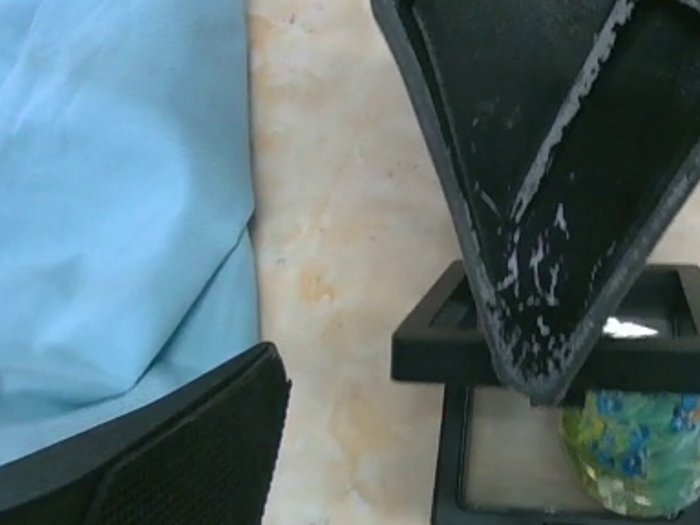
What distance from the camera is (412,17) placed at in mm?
133

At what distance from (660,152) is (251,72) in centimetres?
20.5

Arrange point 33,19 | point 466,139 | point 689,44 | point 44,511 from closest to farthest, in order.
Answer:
point 44,511, point 689,44, point 466,139, point 33,19

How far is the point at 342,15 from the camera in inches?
11.82

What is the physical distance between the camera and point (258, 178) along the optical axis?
0.282 metres

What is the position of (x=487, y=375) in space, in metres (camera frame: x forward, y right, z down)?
(0.157, 0.028, 0.023)

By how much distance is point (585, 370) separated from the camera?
0.150 m

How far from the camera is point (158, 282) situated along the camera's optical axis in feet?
0.826

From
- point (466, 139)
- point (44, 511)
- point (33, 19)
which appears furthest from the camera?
point (33, 19)

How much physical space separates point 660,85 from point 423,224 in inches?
5.36

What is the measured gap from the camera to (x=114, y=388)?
0.245 meters

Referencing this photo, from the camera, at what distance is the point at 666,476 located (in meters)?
0.176

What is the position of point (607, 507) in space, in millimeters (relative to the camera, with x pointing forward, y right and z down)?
(189, 64, 62)

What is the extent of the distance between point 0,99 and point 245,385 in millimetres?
188

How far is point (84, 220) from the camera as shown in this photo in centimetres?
27.4

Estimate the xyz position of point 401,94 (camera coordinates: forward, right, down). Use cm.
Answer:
(27.7, 1.8, -5.8)

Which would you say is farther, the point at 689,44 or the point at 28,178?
the point at 28,178

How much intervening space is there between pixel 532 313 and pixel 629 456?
0.061 m

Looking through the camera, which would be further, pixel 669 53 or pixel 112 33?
pixel 112 33

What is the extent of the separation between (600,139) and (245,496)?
81mm

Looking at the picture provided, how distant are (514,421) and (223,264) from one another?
0.335 ft

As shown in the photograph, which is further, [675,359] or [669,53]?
[675,359]

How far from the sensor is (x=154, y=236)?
0.256 m
